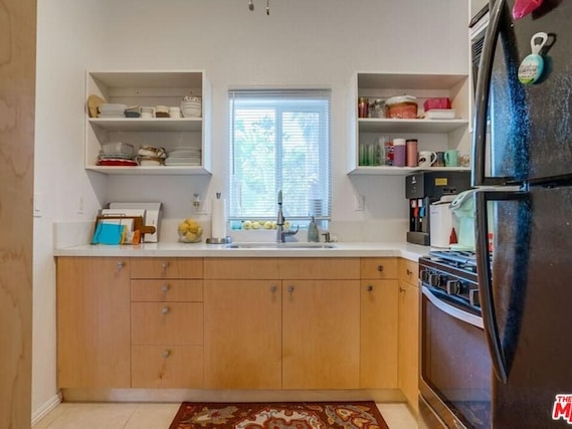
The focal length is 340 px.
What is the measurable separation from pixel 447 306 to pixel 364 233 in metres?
1.42

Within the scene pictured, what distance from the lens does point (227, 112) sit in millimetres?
2597

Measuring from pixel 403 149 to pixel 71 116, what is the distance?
2.18 meters

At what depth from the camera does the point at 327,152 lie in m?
2.63

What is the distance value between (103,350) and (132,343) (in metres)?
0.17

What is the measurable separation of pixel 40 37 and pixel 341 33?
196 centimetres

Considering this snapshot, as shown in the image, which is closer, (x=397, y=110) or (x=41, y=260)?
(x=41, y=260)

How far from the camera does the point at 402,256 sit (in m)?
1.94

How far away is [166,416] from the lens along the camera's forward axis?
1.88 m

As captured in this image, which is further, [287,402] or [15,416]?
[287,402]

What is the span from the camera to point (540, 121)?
674 millimetres

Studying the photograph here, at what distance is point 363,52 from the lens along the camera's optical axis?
103 inches

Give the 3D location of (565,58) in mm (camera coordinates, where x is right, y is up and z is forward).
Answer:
(491, 274, 614)

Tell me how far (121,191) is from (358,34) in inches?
85.0

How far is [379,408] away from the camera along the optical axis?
1.98m

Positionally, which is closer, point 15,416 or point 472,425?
point 15,416

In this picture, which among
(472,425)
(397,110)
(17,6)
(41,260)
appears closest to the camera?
(17,6)

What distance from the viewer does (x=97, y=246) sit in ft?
6.95

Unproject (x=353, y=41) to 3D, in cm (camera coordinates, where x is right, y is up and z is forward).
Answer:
(51, 131, 262)

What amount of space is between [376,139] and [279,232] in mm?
1020

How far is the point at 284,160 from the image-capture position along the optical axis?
264 centimetres

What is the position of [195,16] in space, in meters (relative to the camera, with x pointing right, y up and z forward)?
(-0.69, 1.50, 2.59)

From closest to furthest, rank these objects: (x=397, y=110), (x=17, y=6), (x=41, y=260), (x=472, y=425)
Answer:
1. (x=17, y=6)
2. (x=472, y=425)
3. (x=41, y=260)
4. (x=397, y=110)
